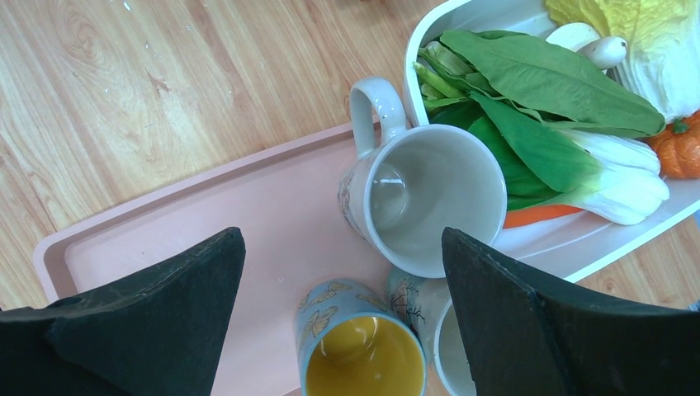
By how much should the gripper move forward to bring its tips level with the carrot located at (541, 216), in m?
0.14 meters
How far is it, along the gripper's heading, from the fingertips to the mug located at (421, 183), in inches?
5 inches
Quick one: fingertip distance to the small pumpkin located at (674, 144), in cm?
42 centimeters
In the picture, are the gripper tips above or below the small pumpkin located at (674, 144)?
below
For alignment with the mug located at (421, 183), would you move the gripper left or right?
right
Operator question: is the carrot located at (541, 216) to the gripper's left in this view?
nope
